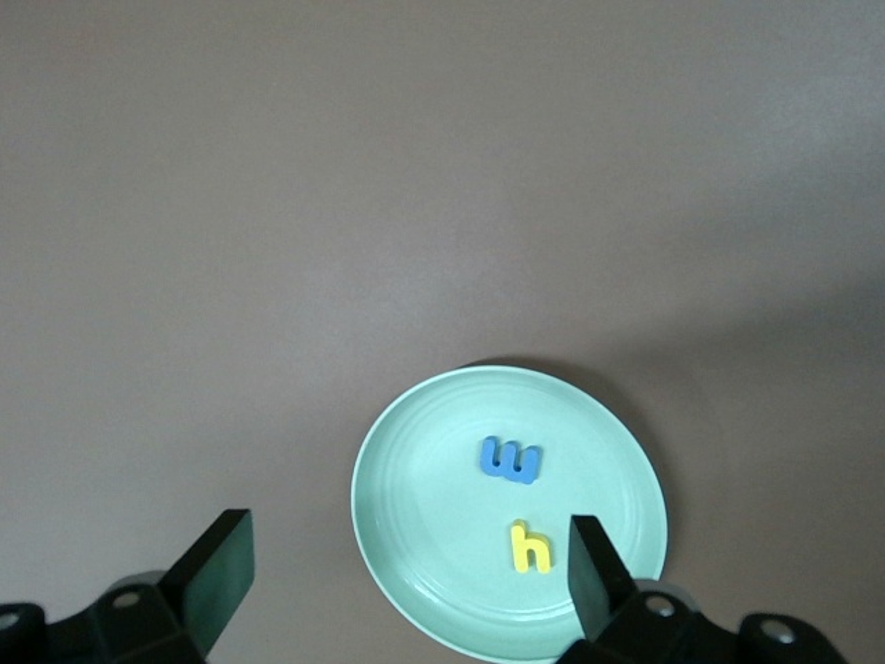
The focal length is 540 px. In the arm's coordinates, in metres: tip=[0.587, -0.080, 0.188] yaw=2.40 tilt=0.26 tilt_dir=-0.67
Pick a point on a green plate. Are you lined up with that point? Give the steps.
Green plate: at (434, 518)
Spot straight below the gripper: (506, 403)
Gap right in the image ≈ -0.051 m
Gap up in the image ≈ -0.085 m
Image right, in the arm's axes = (cos(yaw), sin(yaw)) = (cos(2.40), sin(2.40)) = (-0.737, 0.675)
Image up, in the arm's axes = (-sin(yaw), cos(yaw)) = (-0.675, -0.737)
Move = gap right * image right + gap up * image up = -0.051 * (-0.737, 0.675) + (-0.085) * (-0.675, -0.737) = (0.095, 0.028) m
Target = tip + move = (0.587, -0.080) + (0.095, 0.028) = (0.682, -0.052) m
Length of the move = sqrt(0.095^2 + 0.028^2) = 0.099 m
Lined up (within 0.02 m)? 0.099 >= 0.02, so no
